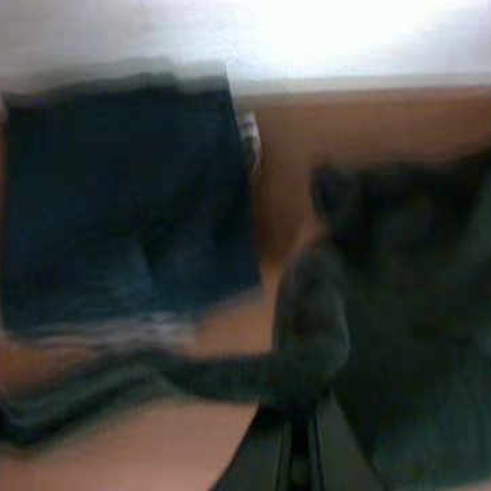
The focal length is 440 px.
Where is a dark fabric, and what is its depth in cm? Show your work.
Pixel: (127, 246)
Edge pixels: (1, 220), (247, 190)
Size in pixels = √((247 − 1)² + (220 − 190)²) = 248 px
Actual size ≈ 24.5 cm
Depth = focal length × actual size / size in pixels = 440 × 24.5 / 248 = 43.5 cm
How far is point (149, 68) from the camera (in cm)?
50.3
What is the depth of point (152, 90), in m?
0.47
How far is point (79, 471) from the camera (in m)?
0.45
